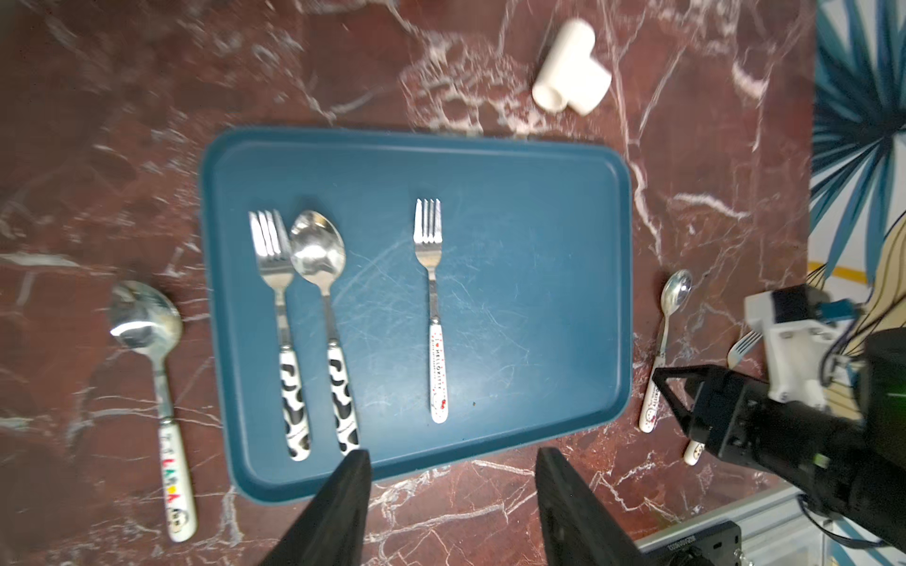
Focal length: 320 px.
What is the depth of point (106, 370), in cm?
22.2
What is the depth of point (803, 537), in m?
0.475
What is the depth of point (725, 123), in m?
0.386
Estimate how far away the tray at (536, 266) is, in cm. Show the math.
Actual span ~ 38.6 cm
Edges: (211, 317), (631, 304)
Span in pixels = sqrt((631 - 211)**2 + (317 - 304)**2) = 420 px
Distance = focal length * actual span / span in pixels = 320 * 38.6 / 420 = 29.4 cm
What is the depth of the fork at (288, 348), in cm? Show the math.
Actual span ~ 18.0 cm
Edges: (266, 211), (307, 457)
Span in pixels = sqrt((307 - 266)**2 + (457 - 211)**2) = 249 px
Distance = focal length * actual span / span in pixels = 320 * 18.0 / 249 = 23.1 cm
